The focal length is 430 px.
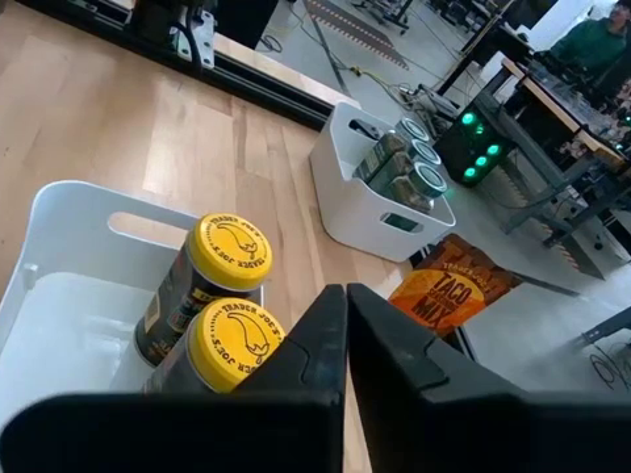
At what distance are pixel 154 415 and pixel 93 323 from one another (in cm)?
27.8

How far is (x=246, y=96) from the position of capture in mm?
605

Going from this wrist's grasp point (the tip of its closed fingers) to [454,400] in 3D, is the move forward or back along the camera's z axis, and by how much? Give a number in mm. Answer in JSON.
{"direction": "back", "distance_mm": 53}

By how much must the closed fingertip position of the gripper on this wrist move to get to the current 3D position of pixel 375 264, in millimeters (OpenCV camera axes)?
(63, 15, 398)

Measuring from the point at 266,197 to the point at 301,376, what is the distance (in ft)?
1.398

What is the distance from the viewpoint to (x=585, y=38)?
357.4 cm

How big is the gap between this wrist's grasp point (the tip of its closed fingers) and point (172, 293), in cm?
16.5

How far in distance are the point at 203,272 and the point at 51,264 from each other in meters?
0.125

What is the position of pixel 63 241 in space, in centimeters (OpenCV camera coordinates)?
(-16.0, 0.3, 26.4)

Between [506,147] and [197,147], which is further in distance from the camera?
[506,147]

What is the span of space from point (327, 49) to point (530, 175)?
2.144m

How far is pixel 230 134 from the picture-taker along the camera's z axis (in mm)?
527

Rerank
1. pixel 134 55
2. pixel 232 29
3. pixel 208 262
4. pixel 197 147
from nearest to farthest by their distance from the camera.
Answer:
pixel 208 262, pixel 197 147, pixel 134 55, pixel 232 29

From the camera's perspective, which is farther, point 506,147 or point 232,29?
point 506,147

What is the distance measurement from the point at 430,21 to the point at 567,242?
11.603ft

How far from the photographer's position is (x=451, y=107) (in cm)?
478.9

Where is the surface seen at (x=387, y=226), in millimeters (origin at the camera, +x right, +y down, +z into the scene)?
(79, -11, 477)

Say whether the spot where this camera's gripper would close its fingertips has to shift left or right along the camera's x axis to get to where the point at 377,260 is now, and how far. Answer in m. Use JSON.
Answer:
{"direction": "right", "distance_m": 0.068}

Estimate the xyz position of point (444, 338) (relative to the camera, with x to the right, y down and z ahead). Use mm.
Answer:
(142, 112, 476)

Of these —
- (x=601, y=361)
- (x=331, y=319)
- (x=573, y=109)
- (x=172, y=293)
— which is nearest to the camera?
(x=331, y=319)

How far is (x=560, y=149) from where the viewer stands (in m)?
3.436

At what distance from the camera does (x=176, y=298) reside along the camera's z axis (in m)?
0.242

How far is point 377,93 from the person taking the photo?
152.58 inches

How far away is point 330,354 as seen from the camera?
0.070 m

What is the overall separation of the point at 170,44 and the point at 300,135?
21.1cm

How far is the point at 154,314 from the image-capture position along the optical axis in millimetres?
264

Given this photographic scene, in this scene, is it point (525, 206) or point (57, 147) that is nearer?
point (57, 147)
